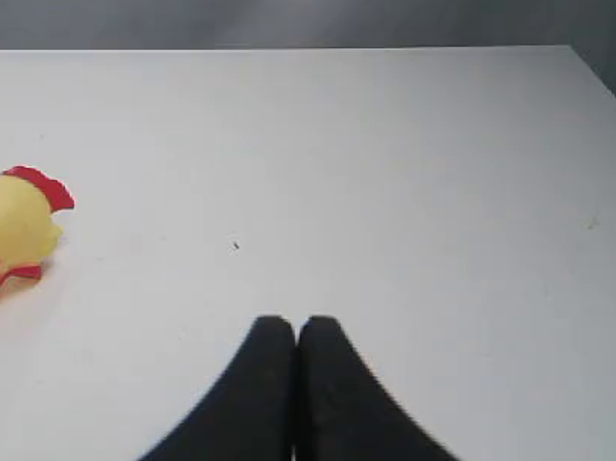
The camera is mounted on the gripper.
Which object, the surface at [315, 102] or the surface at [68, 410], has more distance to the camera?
the surface at [315, 102]
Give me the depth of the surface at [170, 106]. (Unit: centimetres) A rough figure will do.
It's roughly 56 centimeters from the lens.
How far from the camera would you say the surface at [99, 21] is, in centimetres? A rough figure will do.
Around 87 centimeters.
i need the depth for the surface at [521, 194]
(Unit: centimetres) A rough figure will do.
Roughly 48 centimeters from the viewpoint.
